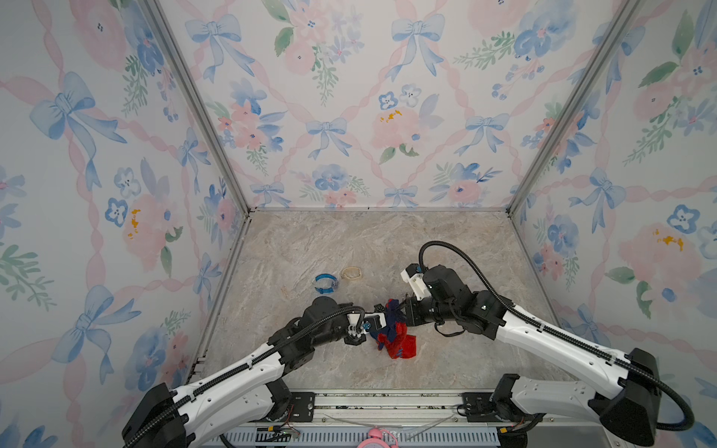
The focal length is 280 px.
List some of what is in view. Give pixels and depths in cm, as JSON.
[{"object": "aluminium base rail", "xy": [338, 409], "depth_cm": 76.7}, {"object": "pink round object", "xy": [382, 434], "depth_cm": 72.2}]
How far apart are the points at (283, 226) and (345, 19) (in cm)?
74.5
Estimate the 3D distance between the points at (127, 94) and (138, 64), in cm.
9.7
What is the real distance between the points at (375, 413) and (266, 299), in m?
0.50
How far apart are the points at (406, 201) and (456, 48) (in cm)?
58.9
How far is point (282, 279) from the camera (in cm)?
101.4
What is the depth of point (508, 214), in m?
1.26
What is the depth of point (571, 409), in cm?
52.3
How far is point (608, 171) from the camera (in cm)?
79.3
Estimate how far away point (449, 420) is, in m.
0.75
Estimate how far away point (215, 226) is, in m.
1.04
